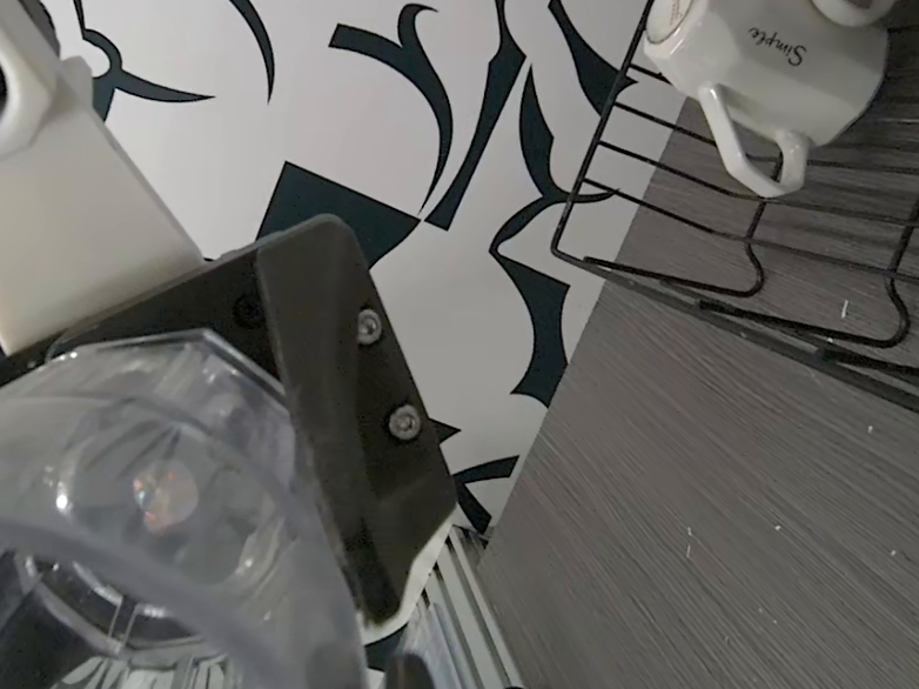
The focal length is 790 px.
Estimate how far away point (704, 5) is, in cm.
41.9
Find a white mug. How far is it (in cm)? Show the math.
Location: (777, 69)
Opposite edges: (650, 9), (845, 127)
Span in the image = √((845 − 650)² + (127 − 9)²) = 228 px
Actual span ≈ 12.3 cm
Depth = focal length × actual span ÷ span in the image = 790 × 12.3 ÷ 228 = 42.6 cm
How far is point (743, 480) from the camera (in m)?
0.461
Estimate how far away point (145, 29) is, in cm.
63.4
